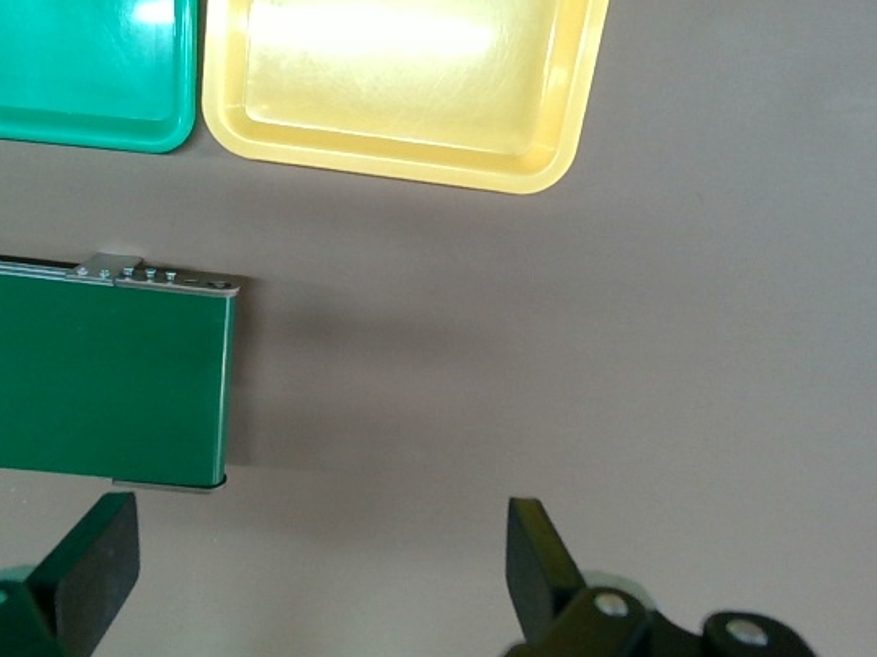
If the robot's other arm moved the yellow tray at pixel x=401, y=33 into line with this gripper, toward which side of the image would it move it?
left

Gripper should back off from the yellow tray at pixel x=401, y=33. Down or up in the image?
down

